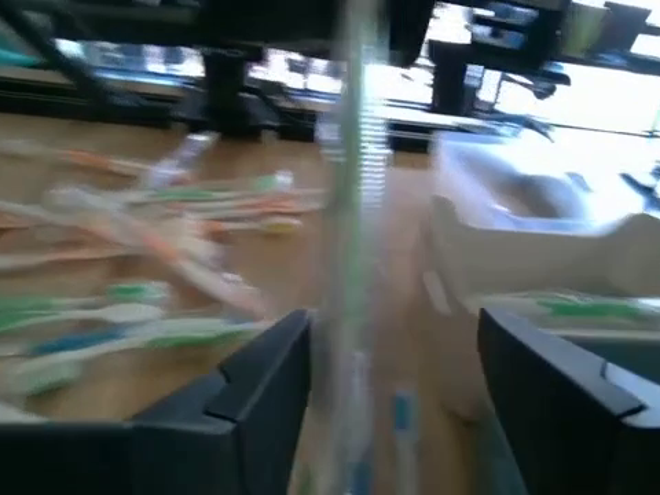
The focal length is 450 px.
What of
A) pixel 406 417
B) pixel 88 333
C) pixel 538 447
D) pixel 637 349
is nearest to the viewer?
pixel 538 447

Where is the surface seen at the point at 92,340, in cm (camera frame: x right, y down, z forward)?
(-13.7, 5.4, 26.7)

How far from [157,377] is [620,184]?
324.5 cm

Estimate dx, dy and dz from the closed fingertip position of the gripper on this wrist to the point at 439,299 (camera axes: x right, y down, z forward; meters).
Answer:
(0.045, 0.011, 0.147)

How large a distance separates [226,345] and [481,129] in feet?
1.72

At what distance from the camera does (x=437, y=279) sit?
0.26 m

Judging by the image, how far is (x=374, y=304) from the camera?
329mm

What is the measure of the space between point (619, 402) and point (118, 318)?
10.96 inches

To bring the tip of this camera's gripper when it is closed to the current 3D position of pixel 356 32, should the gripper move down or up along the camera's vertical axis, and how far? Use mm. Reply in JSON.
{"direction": "up", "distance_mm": 64}

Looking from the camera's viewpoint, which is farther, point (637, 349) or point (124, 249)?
point (124, 249)

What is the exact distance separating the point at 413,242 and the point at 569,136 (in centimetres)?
357.9

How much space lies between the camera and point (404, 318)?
319 millimetres

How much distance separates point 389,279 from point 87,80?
0.45 m

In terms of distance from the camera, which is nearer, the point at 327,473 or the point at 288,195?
the point at 327,473

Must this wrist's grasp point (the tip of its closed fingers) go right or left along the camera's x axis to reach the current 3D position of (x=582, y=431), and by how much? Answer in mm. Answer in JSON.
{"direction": "right", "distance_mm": 19}

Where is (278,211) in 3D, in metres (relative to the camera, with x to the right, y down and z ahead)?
(-0.047, -0.034, 0.415)

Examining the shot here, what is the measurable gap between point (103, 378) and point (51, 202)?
216mm

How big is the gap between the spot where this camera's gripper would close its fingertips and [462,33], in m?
0.14

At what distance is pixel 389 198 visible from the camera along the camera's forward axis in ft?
1.56

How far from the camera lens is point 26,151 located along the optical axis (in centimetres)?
46.9

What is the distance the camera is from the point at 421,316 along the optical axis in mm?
296

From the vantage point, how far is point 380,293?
340 millimetres

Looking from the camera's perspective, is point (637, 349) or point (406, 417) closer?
point (637, 349)

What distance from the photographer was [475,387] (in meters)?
0.23

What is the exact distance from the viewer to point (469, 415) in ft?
0.81

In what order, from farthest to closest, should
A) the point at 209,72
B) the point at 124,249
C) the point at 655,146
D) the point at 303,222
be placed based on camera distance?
1. the point at 655,146
2. the point at 209,72
3. the point at 303,222
4. the point at 124,249

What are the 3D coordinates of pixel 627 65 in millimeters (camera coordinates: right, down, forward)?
(1398, -857, 1986)
